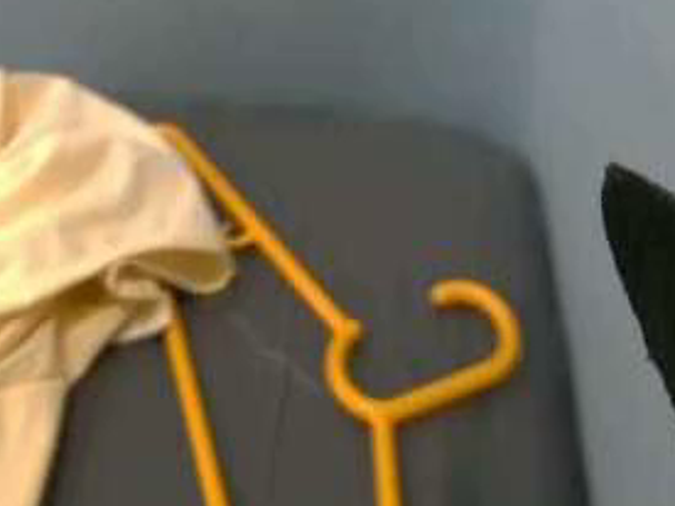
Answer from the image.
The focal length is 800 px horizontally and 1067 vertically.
I want to know how far the spot at pixel x=497, y=384 is from the camera.
A: 489mm
B: 816mm
A

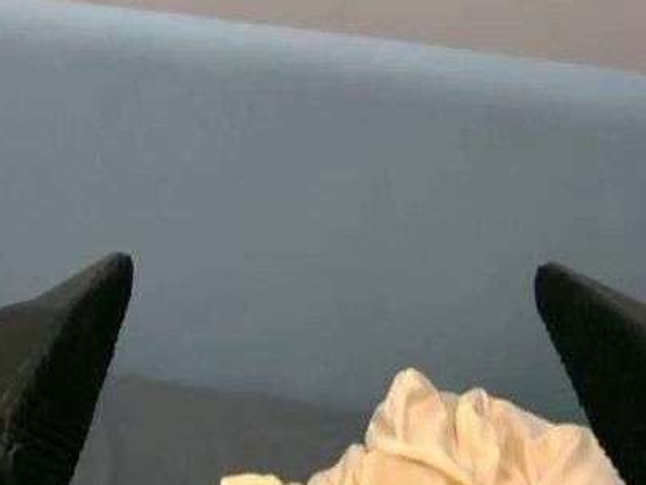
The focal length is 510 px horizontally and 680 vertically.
I want to know how far the spot at pixel x=10, y=202 is from the camera.
A: 317mm
B: 680mm
C: 148mm
D: 69mm
B

